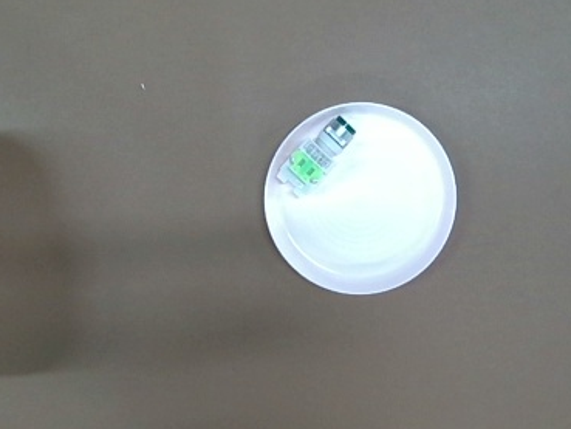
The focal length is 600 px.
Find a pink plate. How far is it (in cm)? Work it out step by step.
Position in the image: (386, 233)
Endpoints: (292, 267), (428, 130)
Span in pixels = sqrt((428 - 292)^2 + (267 - 130)^2) = 193 px
True span ≈ 18.7 cm
Distance from the camera = focal length * true span / span in pixels = 600 * 18.7 / 193 = 58.1 cm
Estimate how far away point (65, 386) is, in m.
0.651
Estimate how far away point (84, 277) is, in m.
0.629
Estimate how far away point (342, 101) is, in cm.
58.3
